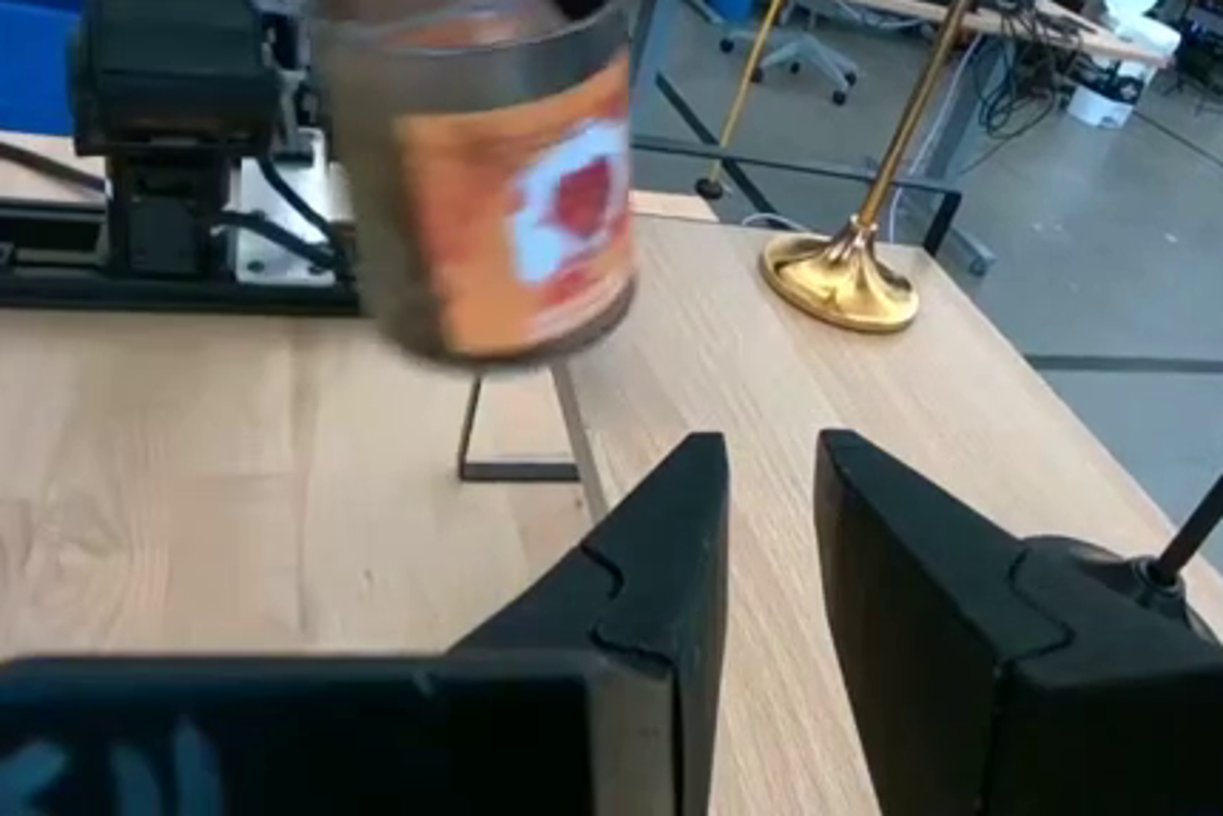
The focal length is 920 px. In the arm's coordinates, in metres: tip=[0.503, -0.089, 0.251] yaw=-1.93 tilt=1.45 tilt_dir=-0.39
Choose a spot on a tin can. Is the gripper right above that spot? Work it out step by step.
Tin can: pixel (507, 137)
Going straight down, the gripper lands: below the image
Gap right in the image ≈ -0.049 m
Gap up in the image ≈ 0.113 m
Image right, in the arm's axes = (cos(yaw), sin(yaw)) = (cos(-1.93), sin(-1.93)) = (-0.352, -0.936)
Image up, in the arm's axes = (-sin(yaw), cos(yaw)) = (0.936, -0.352)
Move = gap right × image right + gap up × image up = -0.049 × (-0.352, -0.936) + 0.113 × (0.936, -0.352) = (0.123, 0.006) m
Goal = tip + move = (0.503, -0.089) + (0.123, 0.006) = (0.626, -0.083) m
Distance to move = √(0.123² + 0.006²) = 0.123 m
Lined up (within 0.02 m)? 0.123 ≥ 0.02, so no
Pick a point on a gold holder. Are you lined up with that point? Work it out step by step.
Gold holder: pixel (829, 277)
Going straight down, the gripper lands: below the image
Gap right in the image ≈ 0.070 m
Gap up in the image ≈ 0.241 m
Image right, in the arm's axes = (cos(yaw), sin(yaw)) = (cos(-1.93), sin(-1.93)) = (-0.352, -0.936)
Image up, in the arm's axes = (-sin(yaw), cos(yaw)) = (0.936, -0.352)
Move = gap right × image right + gap up × image up = 0.070 × (-0.352, -0.936) + 0.241 × (0.936, -0.352) = (0.201, -0.150) m
Goal = tip + move = (0.503, -0.089) + (0.201, -0.150) = (0.704, -0.239) m
Distance to move = √(0.201² + (-0.150)²) = 0.251 m
Lined up (within 0.02 m)? 0.251 ≥ 0.02, so no
